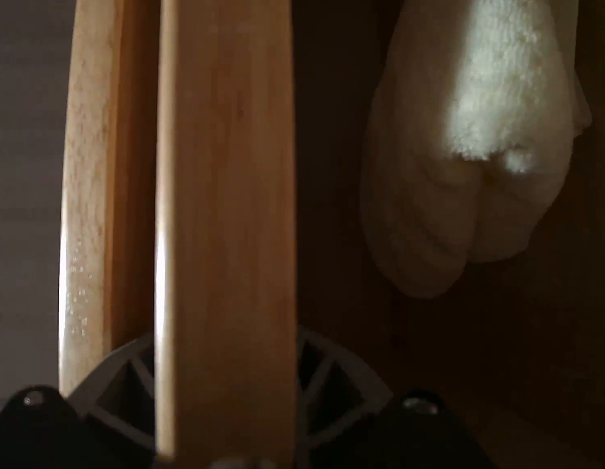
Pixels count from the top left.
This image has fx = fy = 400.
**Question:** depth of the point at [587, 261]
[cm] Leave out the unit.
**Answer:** 18.9

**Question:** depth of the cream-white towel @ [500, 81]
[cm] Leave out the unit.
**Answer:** 12.1

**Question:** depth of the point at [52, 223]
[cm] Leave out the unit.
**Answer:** 87.0

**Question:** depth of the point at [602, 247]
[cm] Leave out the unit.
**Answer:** 17.9

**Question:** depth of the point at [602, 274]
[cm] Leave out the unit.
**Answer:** 18.0

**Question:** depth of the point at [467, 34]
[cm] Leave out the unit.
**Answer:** 13.0

